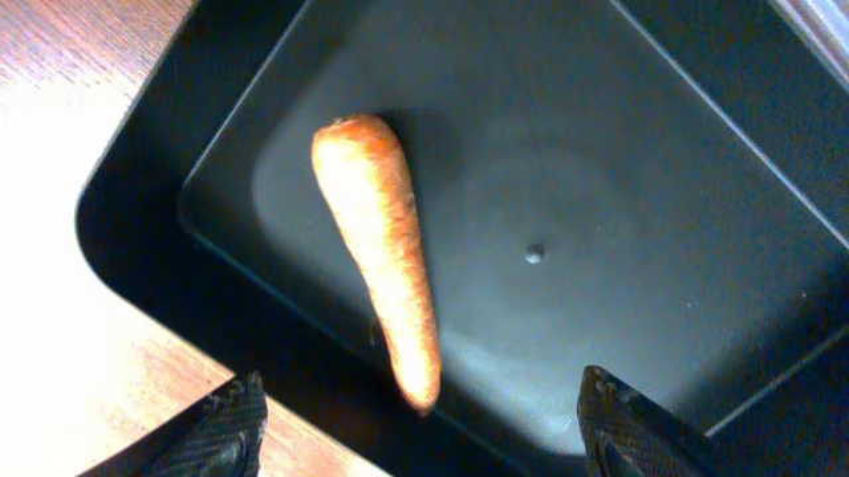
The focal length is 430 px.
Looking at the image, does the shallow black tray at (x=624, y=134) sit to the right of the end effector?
Yep.
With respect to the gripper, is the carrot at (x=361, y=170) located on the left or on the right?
Left.
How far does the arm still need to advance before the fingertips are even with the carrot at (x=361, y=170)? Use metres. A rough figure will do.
Approximately 0.06 metres.
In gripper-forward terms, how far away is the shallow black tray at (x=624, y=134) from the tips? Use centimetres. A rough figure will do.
Approximately 9 centimetres.
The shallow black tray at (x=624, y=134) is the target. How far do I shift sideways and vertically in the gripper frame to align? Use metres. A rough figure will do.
Right 0.07 metres, then up 0.04 metres.
